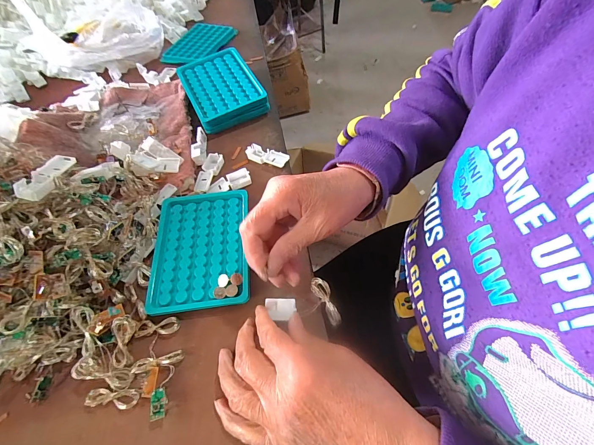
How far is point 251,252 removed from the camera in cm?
22.5

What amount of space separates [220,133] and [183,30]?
0.313 meters

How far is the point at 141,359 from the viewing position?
10.35 inches

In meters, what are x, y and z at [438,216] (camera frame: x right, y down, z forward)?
(0.118, -0.005, 0.252)

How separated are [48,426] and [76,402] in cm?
2.4

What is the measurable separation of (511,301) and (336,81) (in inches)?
68.23

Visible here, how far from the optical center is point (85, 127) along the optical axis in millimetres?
424

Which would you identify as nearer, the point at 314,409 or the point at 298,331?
the point at 314,409

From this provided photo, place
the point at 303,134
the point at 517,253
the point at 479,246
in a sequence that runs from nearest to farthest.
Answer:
the point at 517,253, the point at 479,246, the point at 303,134

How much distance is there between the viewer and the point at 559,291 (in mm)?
160

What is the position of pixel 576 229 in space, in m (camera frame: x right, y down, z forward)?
(0.147, 0.004, 0.159)

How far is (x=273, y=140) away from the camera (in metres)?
0.407

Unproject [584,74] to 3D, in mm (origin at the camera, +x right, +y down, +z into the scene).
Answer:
(151, -78, 159)

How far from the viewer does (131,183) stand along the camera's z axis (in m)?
0.342

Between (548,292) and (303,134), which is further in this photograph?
(303,134)

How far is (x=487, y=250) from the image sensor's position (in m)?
0.199

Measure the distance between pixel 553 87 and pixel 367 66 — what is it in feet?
5.900

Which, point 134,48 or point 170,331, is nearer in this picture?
point 170,331

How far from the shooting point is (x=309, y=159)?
1.171 m

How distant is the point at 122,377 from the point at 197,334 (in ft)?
0.216

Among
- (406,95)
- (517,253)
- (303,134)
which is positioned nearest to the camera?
(517,253)

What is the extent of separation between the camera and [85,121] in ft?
1.391

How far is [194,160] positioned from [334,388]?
30.5cm
